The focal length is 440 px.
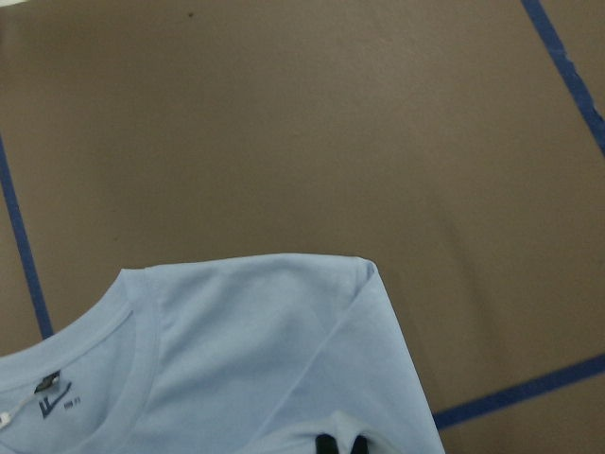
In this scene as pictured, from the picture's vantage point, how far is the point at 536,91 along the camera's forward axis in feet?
0.900

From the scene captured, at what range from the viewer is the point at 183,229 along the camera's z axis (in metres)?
0.309

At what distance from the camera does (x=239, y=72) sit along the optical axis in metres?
0.315

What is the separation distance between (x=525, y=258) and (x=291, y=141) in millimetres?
166

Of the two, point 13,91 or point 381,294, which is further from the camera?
point 13,91

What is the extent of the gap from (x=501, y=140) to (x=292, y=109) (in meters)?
0.138

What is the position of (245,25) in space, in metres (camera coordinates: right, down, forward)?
(-0.043, -0.146, 0.319)

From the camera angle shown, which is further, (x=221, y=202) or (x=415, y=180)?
(x=221, y=202)

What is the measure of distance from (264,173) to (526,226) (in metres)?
0.171

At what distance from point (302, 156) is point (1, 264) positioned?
24.6 cm

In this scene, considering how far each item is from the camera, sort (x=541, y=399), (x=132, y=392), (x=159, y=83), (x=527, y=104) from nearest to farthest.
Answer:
(x=541, y=399) → (x=527, y=104) → (x=132, y=392) → (x=159, y=83)

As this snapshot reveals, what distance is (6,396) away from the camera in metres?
0.316

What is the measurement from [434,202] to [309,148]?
9.0cm

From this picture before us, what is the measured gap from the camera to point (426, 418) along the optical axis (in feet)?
0.769

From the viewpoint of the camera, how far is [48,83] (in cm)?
34.6

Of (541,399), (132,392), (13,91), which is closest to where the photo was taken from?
(541,399)

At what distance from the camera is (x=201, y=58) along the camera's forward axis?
1.060 ft

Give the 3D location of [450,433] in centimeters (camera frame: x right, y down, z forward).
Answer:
(8.7, 12.4, 25.9)

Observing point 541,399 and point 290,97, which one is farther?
point 290,97

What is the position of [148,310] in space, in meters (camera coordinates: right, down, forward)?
(-0.108, 0.059, 0.304)

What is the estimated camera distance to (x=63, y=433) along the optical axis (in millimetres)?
303

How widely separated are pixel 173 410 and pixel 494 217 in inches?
9.52

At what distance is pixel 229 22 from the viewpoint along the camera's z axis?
12.68 inches
